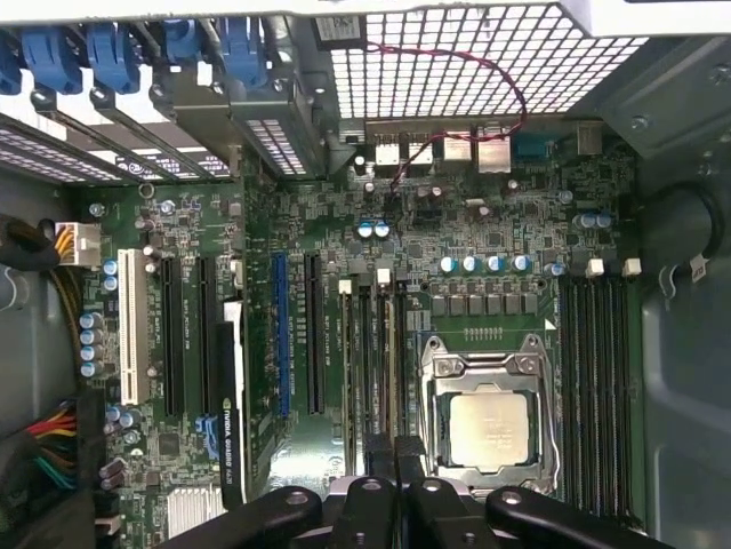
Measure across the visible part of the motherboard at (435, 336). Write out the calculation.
True size ≈ 31.0 cm
Edge pixels: (85, 360), (633, 324)
Size in pixels = √((633 − 85)² + (360 − 324)²) = 549 px
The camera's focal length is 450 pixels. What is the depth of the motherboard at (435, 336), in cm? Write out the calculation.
Distance = focal length × true size ÷ size in pixels = 450 × 31.0 ÷ 549 = 25.4 cm
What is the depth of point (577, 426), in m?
0.255
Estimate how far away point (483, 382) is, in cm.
25.2
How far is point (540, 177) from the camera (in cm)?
25.9
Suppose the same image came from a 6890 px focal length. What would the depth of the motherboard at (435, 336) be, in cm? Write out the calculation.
Distance = focal length × true size ÷ size in pixels = 6890 × 31.0 ÷ 549 = 389.1 cm
